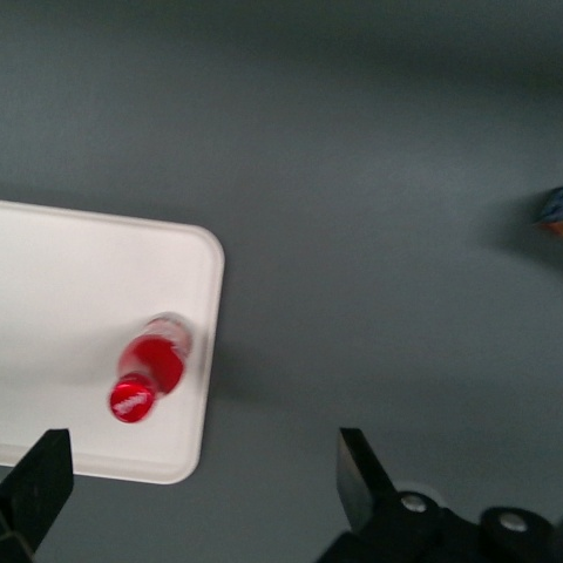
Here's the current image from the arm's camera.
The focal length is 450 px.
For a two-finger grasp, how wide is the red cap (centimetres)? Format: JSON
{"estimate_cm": 2.6}
